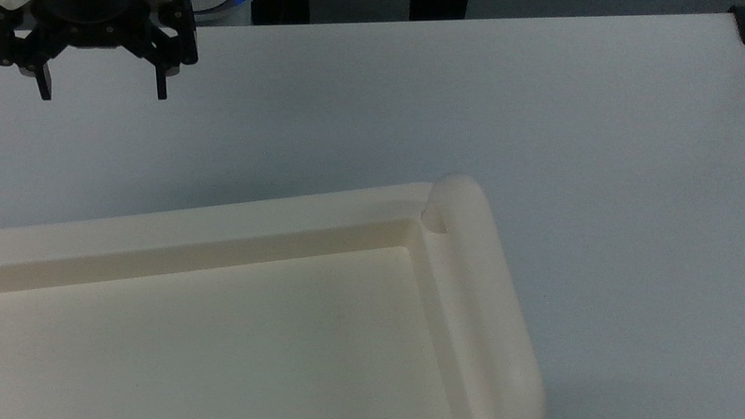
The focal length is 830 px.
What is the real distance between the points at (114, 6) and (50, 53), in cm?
8.4
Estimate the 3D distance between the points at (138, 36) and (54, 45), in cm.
6.4
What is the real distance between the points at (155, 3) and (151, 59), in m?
0.051
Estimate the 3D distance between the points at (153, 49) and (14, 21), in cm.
10.1
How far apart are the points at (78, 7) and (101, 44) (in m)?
0.069
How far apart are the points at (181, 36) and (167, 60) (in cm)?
3.0
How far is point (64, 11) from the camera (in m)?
0.559
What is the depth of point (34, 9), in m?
0.590
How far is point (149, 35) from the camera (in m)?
0.630
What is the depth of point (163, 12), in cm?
60.6
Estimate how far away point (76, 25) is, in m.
0.594
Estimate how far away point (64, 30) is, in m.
0.596
